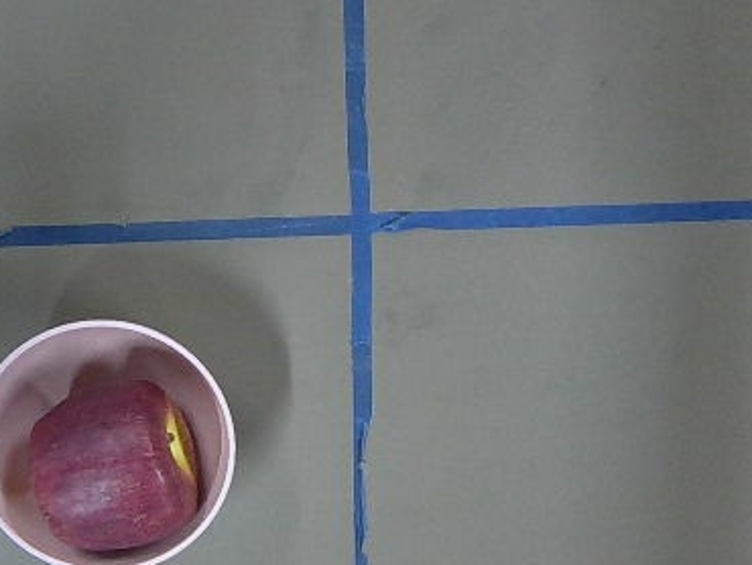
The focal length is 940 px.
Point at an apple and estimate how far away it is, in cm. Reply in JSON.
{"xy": [112, 454], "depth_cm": 42.1}
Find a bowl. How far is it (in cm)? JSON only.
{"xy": [88, 352], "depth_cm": 46.5}
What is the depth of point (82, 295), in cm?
47.0
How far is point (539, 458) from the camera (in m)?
0.49
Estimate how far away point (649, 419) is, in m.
0.49
